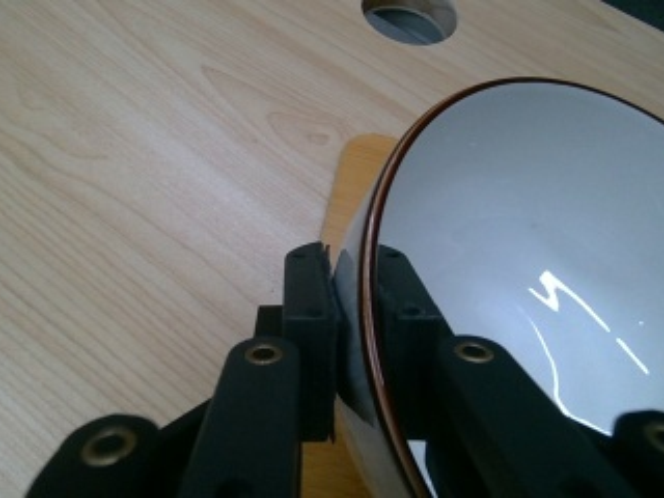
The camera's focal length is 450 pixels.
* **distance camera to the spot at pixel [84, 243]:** 152 millimeters
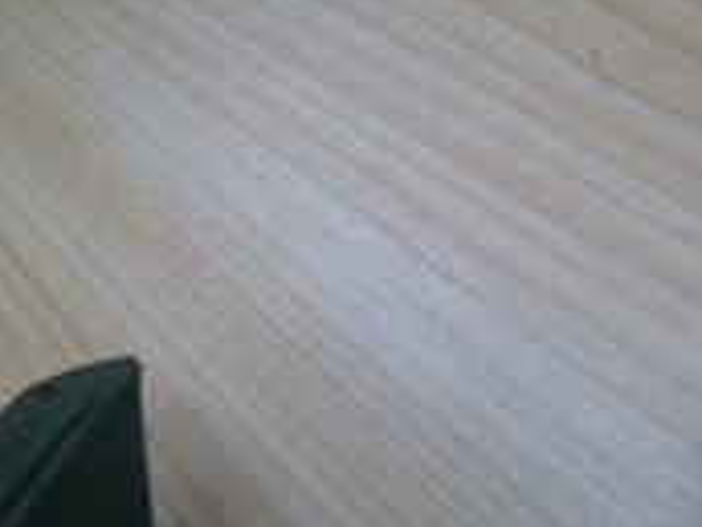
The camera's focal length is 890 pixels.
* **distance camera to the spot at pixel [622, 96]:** 137 millimeters
